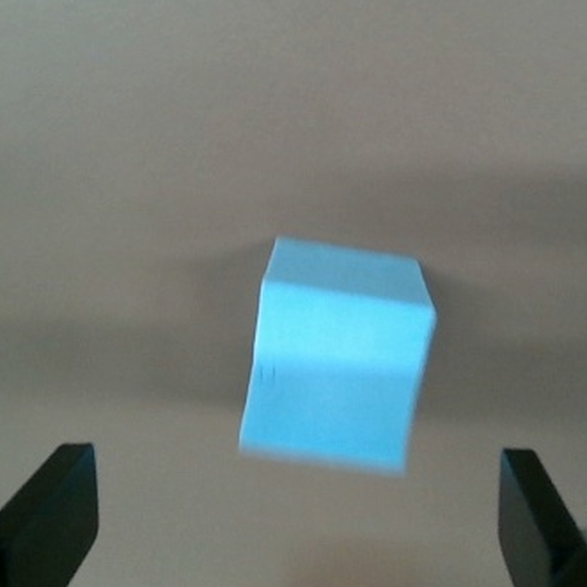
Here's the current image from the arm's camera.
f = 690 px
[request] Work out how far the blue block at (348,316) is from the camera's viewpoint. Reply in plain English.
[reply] The z-distance from the camera to the blue block at (348,316) is 23.5 cm.
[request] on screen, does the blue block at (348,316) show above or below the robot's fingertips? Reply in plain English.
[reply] In the picture, the blue block at (348,316) is above the robot's fingertips.
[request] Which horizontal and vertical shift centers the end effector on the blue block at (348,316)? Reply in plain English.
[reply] Lining up the fingers on the blue block at (348,316) means moving them 1.1 cm right and 1.6 cm up.
